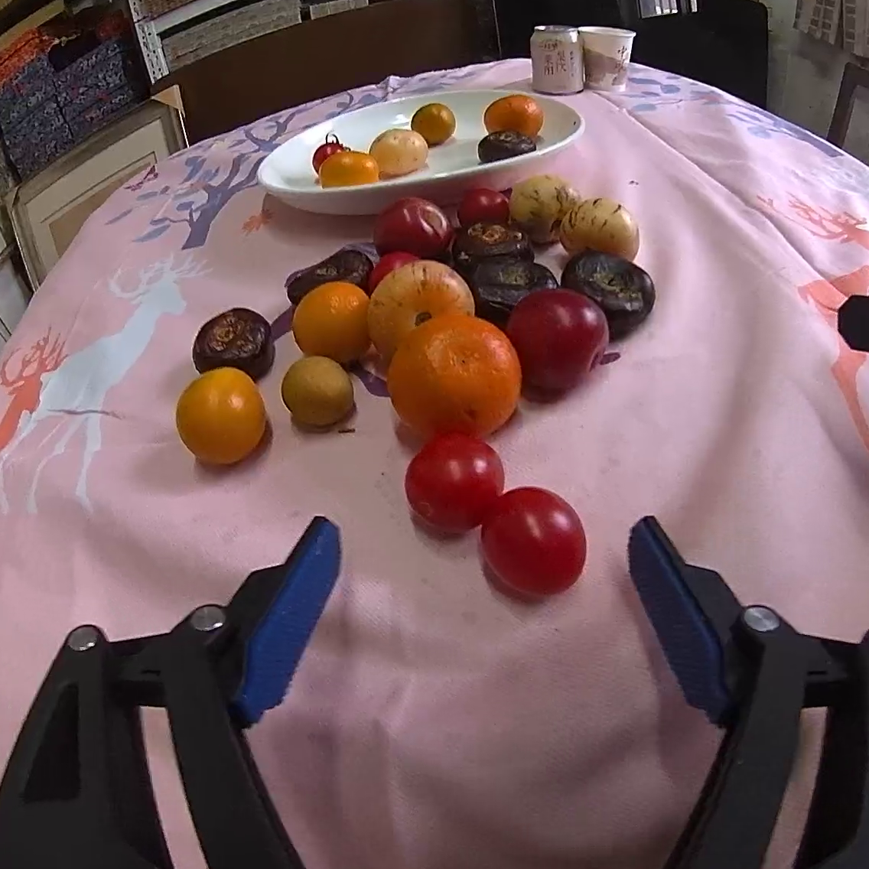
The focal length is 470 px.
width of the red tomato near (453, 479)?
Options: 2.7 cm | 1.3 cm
2.7 cm
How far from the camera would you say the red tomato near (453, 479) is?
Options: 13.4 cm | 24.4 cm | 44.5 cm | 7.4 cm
13.4 cm
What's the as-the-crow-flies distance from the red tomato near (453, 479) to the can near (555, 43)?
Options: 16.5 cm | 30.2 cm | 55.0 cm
55.0 cm
